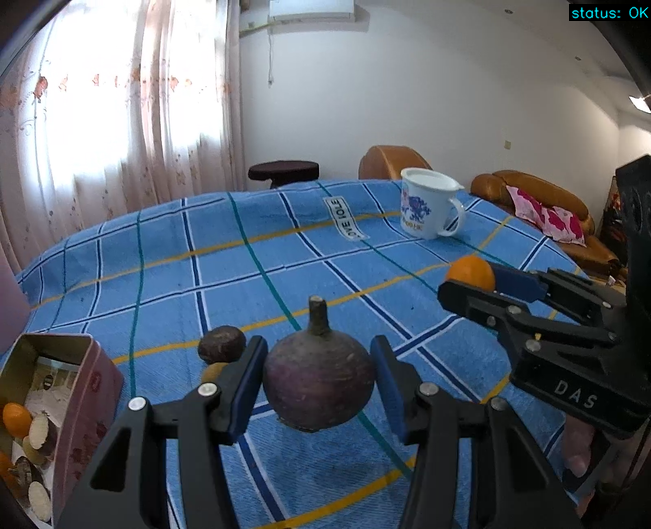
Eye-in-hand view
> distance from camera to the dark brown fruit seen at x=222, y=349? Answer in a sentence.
The dark brown fruit seen at x=222, y=349 sits 166 millimeters from the camera.
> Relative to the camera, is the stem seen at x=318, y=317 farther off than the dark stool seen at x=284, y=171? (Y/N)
N
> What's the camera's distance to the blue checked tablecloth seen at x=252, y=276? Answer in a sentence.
The camera is separated from the blue checked tablecloth seen at x=252, y=276 by 276 millimeters.
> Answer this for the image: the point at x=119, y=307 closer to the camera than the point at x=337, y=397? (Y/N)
N
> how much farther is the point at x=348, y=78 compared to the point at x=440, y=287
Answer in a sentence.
The difference in camera distance, the point at x=348, y=78 minus the point at x=440, y=287, is 1660 millimeters.
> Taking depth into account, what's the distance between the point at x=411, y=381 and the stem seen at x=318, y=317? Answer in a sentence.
The stem seen at x=318, y=317 lies at a distance from the point at x=411, y=381 of about 45 millimeters.
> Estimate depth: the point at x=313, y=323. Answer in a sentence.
The camera sees the point at x=313, y=323 at a depth of 101 millimeters.
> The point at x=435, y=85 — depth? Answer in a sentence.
From the lens, the point at x=435, y=85 is about 1710 millimeters away.
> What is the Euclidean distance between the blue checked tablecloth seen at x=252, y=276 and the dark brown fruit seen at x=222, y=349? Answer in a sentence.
The Euclidean distance from the blue checked tablecloth seen at x=252, y=276 to the dark brown fruit seen at x=222, y=349 measures 122 millimeters.
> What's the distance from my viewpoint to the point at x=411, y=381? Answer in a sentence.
The camera sees the point at x=411, y=381 at a depth of 82 millimeters.
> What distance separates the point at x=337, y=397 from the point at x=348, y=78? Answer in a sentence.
The straight-line distance between the point at x=337, y=397 and the point at x=348, y=78 is 2595 millimeters.
